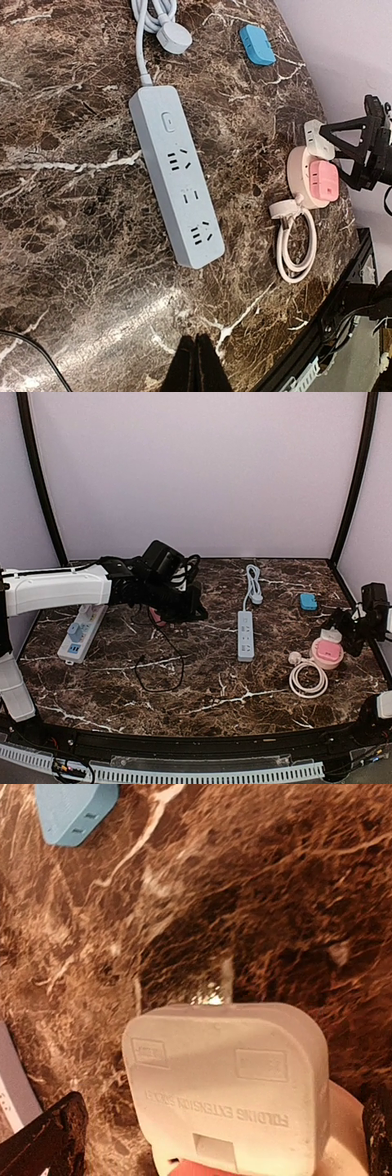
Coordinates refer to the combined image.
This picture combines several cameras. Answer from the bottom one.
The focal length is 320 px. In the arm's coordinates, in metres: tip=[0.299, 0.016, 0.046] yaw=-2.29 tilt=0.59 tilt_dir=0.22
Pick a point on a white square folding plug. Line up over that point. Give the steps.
White square folding plug: pixel (225, 1085)
Going straight down, the gripper lands at: (225, 1114)
Error right in the image ≈ 0.004 m
Error up in the image ≈ 0.015 m
Image right, in the arm's axes = (cos(yaw), sin(yaw)) = (cos(-2.29), sin(-2.29)) = (-0.659, -0.752)
Image up, in the arm's axes = (-sin(yaw), cos(yaw)) = (0.752, -0.659)
Move = error right · image right + error up · image up = 0.004 · (-0.659, -0.752) + 0.015 · (0.752, -0.659) = (0.009, -0.013) m
Goal = tip + move = (0.299, 0.016) + (0.009, -0.013) = (0.308, 0.003) m
Distance to move = √(0.009² + (-0.013)²) = 0.016 m
Lined up before moving (within 0.02 m)? 0.016 < 0.02, so yes
